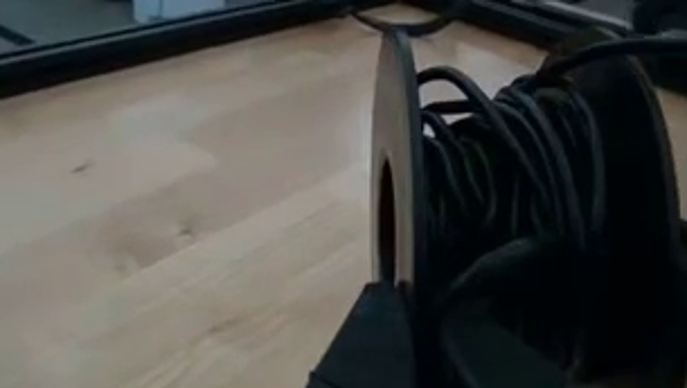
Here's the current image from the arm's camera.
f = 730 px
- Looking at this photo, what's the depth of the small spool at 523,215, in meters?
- Estimated at 0.118 meters.
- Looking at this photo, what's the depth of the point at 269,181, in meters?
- Estimated at 0.359 meters.
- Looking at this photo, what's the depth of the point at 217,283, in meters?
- Estimated at 0.285 meters.
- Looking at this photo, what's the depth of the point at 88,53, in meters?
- Estimated at 0.434 meters.
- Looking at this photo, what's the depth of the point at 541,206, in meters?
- Estimated at 0.117 meters.
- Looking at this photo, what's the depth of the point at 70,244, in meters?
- Estimated at 0.295 meters.
